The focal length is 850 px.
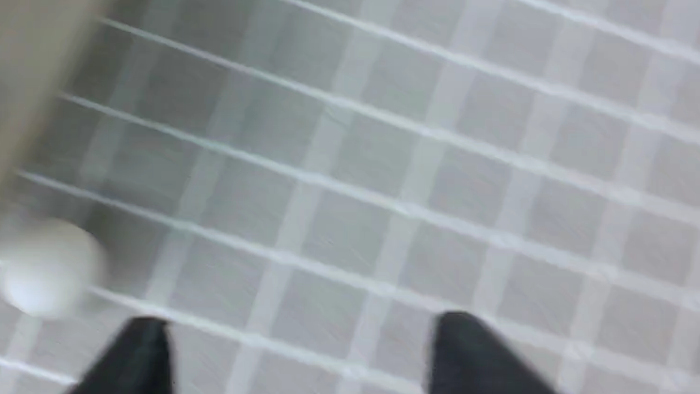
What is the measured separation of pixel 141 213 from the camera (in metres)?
0.377

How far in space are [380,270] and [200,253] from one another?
8.2 cm

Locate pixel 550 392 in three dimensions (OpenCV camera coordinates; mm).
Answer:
(21, 21, 95)

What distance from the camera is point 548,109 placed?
41.7 centimetres

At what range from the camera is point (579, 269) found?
41.3 centimetres

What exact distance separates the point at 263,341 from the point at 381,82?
13.2cm

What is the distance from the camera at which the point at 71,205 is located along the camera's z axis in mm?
371

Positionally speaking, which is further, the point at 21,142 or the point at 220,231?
the point at 220,231

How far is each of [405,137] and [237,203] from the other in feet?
0.279

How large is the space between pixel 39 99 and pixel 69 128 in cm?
9.2

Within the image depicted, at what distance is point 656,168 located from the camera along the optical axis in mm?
424

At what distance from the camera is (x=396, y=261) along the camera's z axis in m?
0.397

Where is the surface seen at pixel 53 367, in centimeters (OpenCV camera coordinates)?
(-12.9, 7.4, 36.5)

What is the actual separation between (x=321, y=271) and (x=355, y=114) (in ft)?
0.245

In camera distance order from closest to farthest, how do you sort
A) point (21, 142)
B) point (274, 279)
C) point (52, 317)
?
point (21, 142) → point (52, 317) → point (274, 279)

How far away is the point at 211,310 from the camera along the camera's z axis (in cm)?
37.9

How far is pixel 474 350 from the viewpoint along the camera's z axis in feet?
0.340

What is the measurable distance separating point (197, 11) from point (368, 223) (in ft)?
0.415

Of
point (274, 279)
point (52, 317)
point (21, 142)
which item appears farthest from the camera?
point (274, 279)

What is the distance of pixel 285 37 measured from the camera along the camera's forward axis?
15.59 inches

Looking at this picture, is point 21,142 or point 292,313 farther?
point 292,313

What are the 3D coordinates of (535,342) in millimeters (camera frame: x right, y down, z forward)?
(84, 67, 406)
